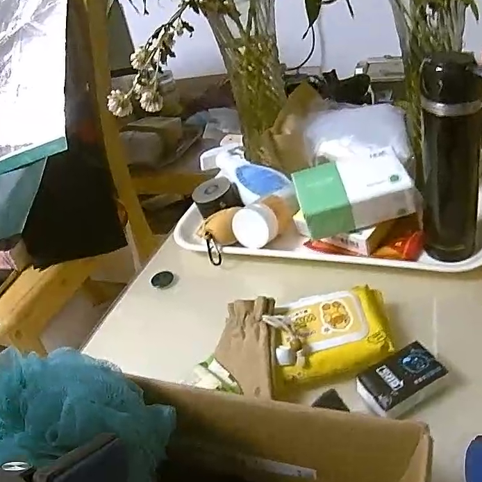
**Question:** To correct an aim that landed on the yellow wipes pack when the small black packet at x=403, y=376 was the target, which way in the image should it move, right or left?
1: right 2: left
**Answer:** 1: right

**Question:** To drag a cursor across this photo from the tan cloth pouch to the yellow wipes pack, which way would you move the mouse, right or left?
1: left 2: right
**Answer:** 2: right

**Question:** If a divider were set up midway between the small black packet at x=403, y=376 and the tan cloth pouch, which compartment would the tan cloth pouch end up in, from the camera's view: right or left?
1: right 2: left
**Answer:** 2: left

